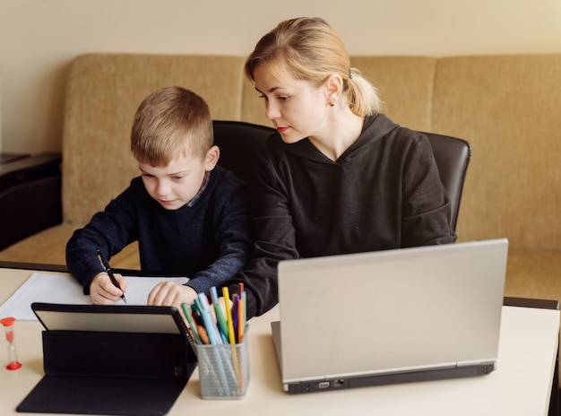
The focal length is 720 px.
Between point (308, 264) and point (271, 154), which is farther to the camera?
point (271, 154)

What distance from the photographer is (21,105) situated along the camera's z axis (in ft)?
9.62

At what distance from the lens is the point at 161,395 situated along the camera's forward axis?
101 cm

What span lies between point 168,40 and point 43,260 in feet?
3.06

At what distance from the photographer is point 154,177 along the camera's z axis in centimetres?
146

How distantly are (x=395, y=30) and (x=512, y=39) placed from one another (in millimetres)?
380

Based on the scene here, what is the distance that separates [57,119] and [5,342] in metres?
1.88

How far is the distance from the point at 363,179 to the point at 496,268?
549 millimetres

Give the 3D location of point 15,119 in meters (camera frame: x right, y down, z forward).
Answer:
(-1.08, -0.36, 2.95)

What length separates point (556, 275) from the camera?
6.72 feet

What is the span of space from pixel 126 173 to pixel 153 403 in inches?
66.5

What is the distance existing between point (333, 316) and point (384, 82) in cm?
153

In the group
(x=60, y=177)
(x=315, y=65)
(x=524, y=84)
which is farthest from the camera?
(x=60, y=177)

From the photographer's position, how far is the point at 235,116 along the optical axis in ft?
8.15

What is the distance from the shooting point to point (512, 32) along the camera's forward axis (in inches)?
92.7

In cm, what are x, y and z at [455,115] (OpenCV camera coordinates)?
(55, -29, 229)

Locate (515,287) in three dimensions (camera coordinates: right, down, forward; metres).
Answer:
(0.64, 0.22, 1.99)

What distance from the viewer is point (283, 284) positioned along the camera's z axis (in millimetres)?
935

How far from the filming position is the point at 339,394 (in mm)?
1009

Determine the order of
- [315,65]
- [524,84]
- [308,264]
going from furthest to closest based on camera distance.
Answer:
[524,84] > [315,65] > [308,264]

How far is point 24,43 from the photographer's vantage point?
2.85 metres

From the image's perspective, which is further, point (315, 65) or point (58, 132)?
point (58, 132)

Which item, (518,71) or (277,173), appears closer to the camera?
(277,173)
